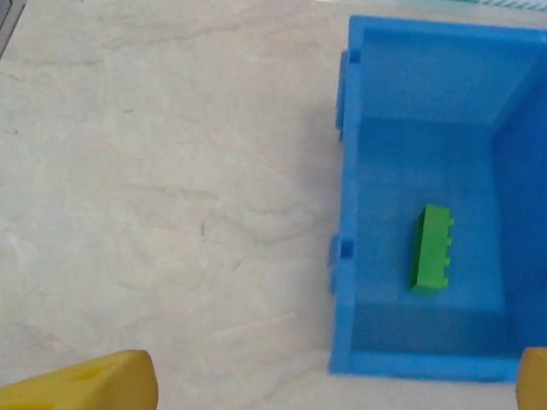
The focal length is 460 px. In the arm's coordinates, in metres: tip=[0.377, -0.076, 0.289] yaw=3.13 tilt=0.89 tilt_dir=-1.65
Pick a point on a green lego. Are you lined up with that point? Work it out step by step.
Green lego: pixel (434, 242)
Going straight down, the gripper lands at: (307, 400)
Offset right in the image ≈ 0.093 m
Offset up in the image ≈ 0.107 m
Image right, in the arm's axes = (cos(yaw), sin(yaw)) = (cos(3.13), sin(3.13)) = (-1.000, 0.012)
Image up, in the arm's axes = (-sin(yaw), cos(yaw)) = (-0.012, -1.000)
Move = offset right * image right + offset up * image up = 0.093 * (-1.000, 0.012) + 0.107 * (-0.012, -1.000) = (-0.094, -0.106) m
Goal = tip + move = (0.377, -0.076) + (-0.094, -0.106) = (0.283, -0.182) m
Length of the move = sqrt((-0.094)^2 + (-0.106)^2) = 0.142 m
Lined up (within 0.02 m)? 0.142 >= 0.02, so no
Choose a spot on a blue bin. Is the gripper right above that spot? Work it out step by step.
Blue bin: pixel (454, 118)
Going straight down, the gripper lands at: (307, 400)
Offset right in the image ≈ 0.129 m
Offset up in the image ≈ 0.232 m
Image right, in the arm's axes = (cos(yaw), sin(yaw)) = (cos(3.13), sin(3.13)) = (-1.000, 0.012)
Image up, in the arm's axes = (-sin(yaw), cos(yaw)) = (-0.012, -1.000)
Move = offset right * image right + offset up * image up = 0.129 * (-1.000, 0.012) + 0.232 * (-0.012, -1.000) = (-0.132, -0.230) m
Goal = tip + move = (0.377, -0.076) + (-0.132, -0.230) = (0.245, -0.306) m
Length of the move = sqrt((-0.132)^2 + (-0.230)^2) = 0.265 m
Lined up (within 0.02 m)? 0.265 >= 0.02, so no
